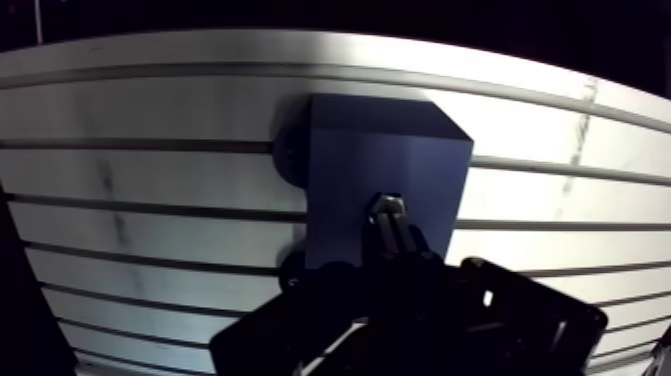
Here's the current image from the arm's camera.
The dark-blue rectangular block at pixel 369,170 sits 16.9cm from the camera.
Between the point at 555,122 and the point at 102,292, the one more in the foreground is the point at 555,122.
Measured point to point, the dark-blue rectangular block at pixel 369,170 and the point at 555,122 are 15.9cm apart.
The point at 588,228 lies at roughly 27.4cm from the camera.
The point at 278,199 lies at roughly 25.6cm from the camera.
